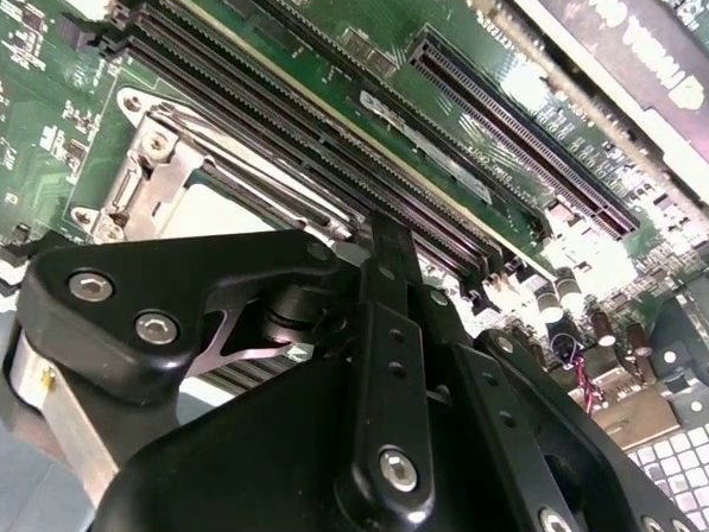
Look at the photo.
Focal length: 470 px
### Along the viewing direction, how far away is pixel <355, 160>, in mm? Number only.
148

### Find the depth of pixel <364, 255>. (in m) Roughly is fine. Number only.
0.13

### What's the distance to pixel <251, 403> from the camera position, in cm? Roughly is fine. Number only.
7

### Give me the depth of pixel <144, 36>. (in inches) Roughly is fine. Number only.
5

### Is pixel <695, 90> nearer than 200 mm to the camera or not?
Yes

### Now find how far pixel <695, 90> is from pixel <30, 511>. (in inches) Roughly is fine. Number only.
9

